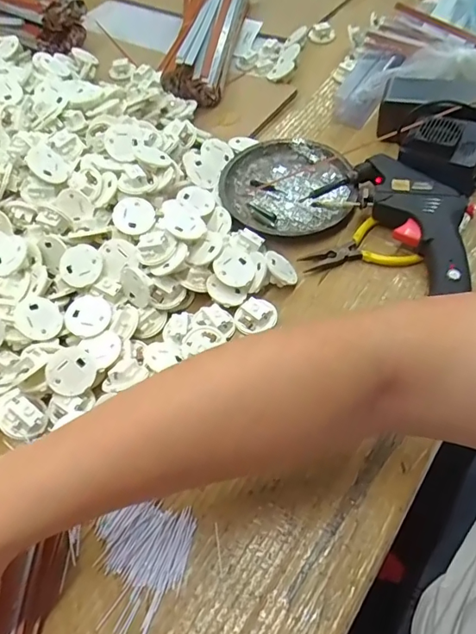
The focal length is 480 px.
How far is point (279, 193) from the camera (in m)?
0.51
